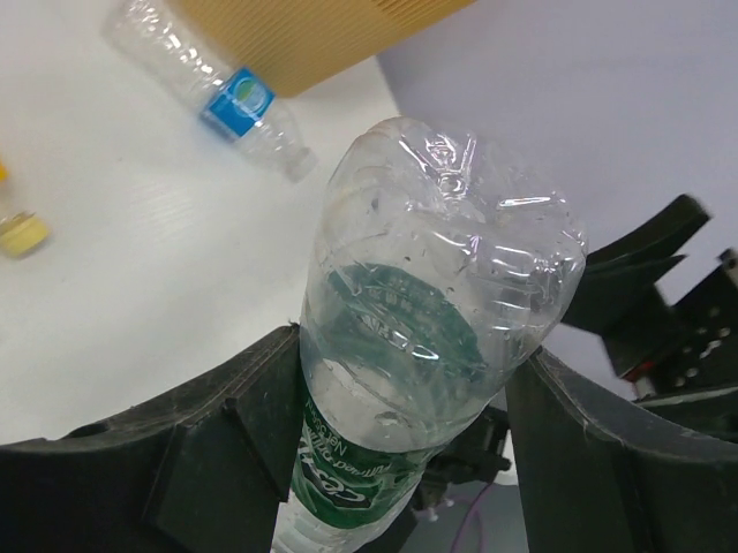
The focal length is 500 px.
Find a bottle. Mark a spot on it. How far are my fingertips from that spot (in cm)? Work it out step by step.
Where the fingertips would meet: at (406, 337), depth: about 14.9 cm
Bottle: at (223, 92), depth: about 46.3 cm
Forward = object depth - fingertip depth = 46.3 - 14.9 = 31.4 cm
Right of the fingertips: about -18.0 cm
Down from the fingertips: about -19.3 cm
Distance = sqrt(forward^2 + right^2 + down^2) = sqrt(31.4^2 + (-18.0)^2 + (-19.3)^2) = 41.0 cm
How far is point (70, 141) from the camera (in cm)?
41.0
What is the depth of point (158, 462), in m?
0.062
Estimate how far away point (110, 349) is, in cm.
40.9
